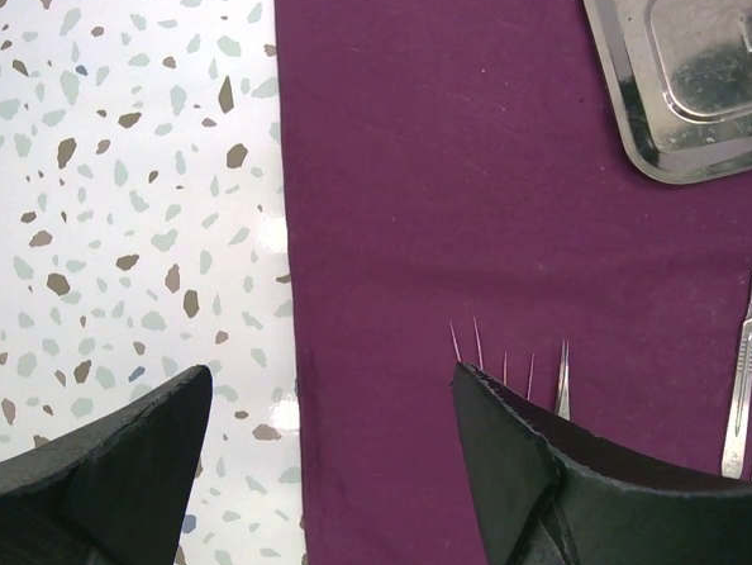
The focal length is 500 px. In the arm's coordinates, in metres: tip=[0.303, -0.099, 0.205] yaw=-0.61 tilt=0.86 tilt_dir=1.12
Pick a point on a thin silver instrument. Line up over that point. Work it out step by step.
Thin silver instrument: pixel (738, 406)
Where the gripper would land: (396, 327)
Gap right in the image ~ 0.213 m
Gap up in the image ~ -0.046 m
Image right, in the arm's axes = (cos(yaw), sin(yaw)) = (cos(-0.61), sin(-0.61)) = (0.820, -0.573)
Image up, in the arm's axes = (-sin(yaw), cos(yaw)) = (0.573, 0.820)
Move = gap right * image right + gap up * image up = 0.213 * (0.820, -0.573) + (-0.046) * (0.573, 0.820) = (0.148, -0.160) m
Target = tip + move = (0.303, -0.099) + (0.148, -0.160) = (0.451, -0.259) m
Length of the move = sqrt(0.148**2 + (-0.160)**2) = 0.218 m
Lined up before the move (within 0.02 m)? 0.218 >= 0.02, so no
